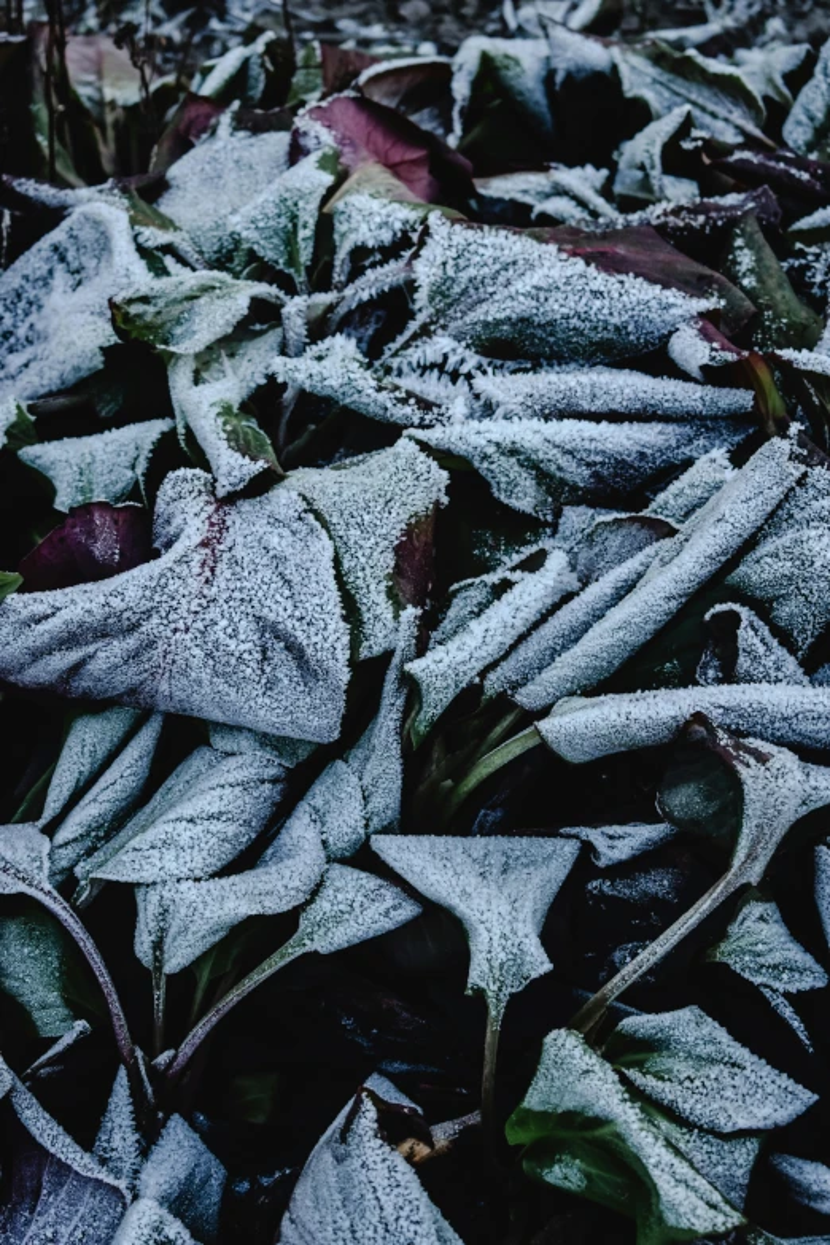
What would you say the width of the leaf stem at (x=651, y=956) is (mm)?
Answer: 6
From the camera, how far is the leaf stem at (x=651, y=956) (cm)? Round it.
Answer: 44
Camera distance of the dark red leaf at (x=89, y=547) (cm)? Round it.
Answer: 49
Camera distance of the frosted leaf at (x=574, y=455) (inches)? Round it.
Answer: 20
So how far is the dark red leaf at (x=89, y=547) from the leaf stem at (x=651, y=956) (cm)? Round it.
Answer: 21
